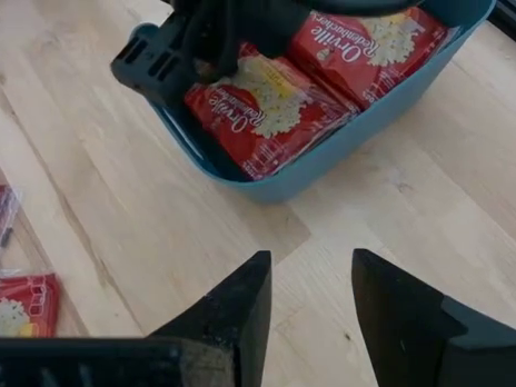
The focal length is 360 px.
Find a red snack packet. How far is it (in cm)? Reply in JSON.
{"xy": [267, 112], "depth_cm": 32.3}
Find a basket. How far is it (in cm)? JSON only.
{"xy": [291, 177], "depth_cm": 29.0}
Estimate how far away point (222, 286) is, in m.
0.079
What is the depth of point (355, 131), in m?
0.290
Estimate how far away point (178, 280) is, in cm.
35.7
